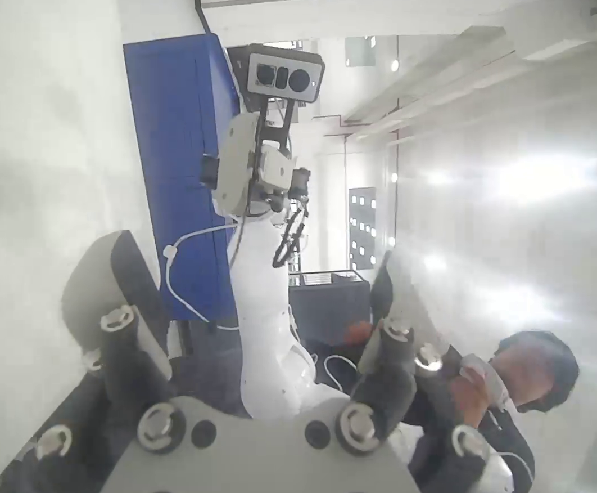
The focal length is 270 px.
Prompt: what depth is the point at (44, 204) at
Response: 25.0 cm

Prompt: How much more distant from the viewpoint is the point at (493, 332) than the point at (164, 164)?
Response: 424.3 cm

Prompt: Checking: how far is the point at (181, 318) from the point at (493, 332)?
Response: 564.3 cm

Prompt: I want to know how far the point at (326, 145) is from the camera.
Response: 675.5 cm

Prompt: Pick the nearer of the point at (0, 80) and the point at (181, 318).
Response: the point at (0, 80)

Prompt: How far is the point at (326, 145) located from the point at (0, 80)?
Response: 702.7 cm

